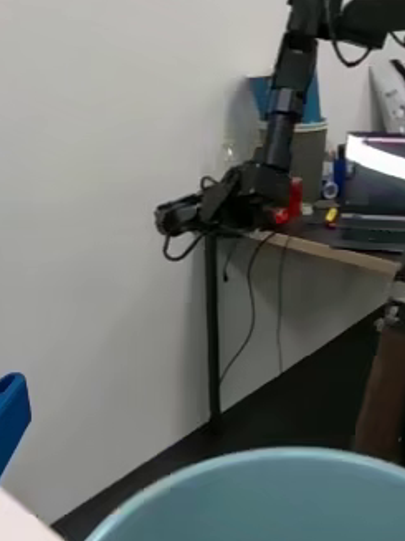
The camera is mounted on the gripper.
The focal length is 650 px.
estimated depth of point (60, 318)	155 centimetres
estimated depth of point (285, 412)	208 centimetres
estimated depth of point (278, 277)	211 centimetres
estimated depth of point (376, 247)	148 centimetres
estimated depth of point (210, 201)	72 centimetres
estimated depth of point (142, 310)	173 centimetres
